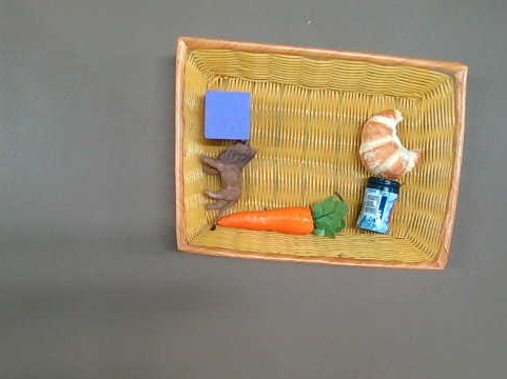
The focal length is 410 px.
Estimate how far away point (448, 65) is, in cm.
54.6
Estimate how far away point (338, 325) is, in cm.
66.7
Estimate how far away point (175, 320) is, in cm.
65.3
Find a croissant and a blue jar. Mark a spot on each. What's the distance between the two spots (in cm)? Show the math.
Croissant: pixel (386, 158), depth ≈ 58.0 cm
Blue jar: pixel (381, 193), depth ≈ 58.9 cm
Difference in the image plane ≈ 4.9 cm
Depth difference = 58.9 − 58.0 = 0.9 cm
Distance = √(difference in the image plane² + depth difference²) = √(4.9² + 0.9²) = 5.0 cm
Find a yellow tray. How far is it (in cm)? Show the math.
Position in the image: (315, 96)
Edge pixels: (176, 144), (460, 169)
Span in the image = √((460 − 176)² + (169 − 144)²) = 285 px
Physical span ≈ 39.6 cm
Distance from the camera = focal length × physical span ÷ span in the image = 410 × 39.6 ÷ 285 = 57.0 cm
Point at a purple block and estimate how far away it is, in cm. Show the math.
Position in the image: (227, 106)
Edge pixels: (227, 91), (227, 139)
Span in the image = 139 − 91 = 48 px
Physical span ≈ 6.3 cm
Distance from the camera = focal length × physical span ÷ span in the image = 410 × 6.3 ÷ 48 = 53.8 cm
